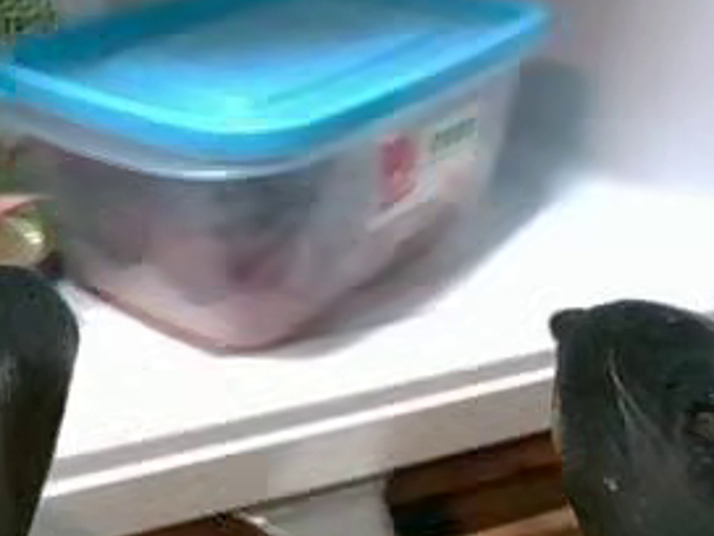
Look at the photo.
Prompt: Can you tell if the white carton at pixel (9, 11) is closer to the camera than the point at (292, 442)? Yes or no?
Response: no

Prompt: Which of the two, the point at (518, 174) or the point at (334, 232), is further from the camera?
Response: Looks like the point at (518, 174).

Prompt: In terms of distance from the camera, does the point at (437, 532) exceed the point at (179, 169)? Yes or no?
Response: yes

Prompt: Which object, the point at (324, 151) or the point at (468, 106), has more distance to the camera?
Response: The point at (468, 106), it's more distant.

